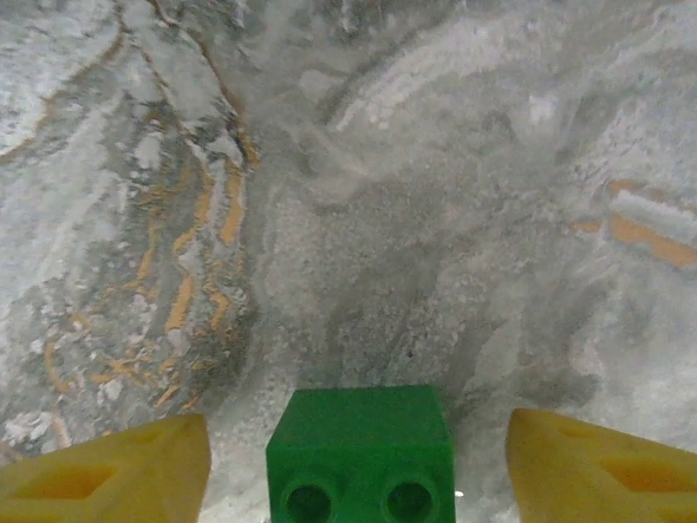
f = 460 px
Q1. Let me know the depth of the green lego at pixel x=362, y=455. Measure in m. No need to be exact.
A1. 0.08 metres.

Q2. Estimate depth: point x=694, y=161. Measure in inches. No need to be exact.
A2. 4 inches.

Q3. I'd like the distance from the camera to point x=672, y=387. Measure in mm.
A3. 101 millimetres.

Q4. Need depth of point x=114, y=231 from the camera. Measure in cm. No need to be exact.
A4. 11 centimetres.

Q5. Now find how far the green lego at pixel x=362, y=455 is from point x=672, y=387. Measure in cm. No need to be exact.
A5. 7 centimetres.

